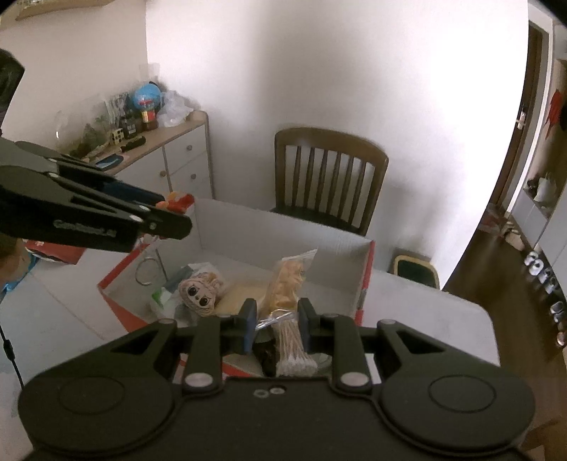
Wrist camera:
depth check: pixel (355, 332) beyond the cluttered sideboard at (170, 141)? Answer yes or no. no
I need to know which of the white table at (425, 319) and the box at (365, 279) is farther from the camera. the white table
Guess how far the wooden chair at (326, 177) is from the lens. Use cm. 107.0 centimetres
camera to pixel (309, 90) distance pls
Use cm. 88.3 centimetres
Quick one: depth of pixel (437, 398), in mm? 43 millimetres
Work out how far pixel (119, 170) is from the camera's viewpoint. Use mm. 700 millimetres
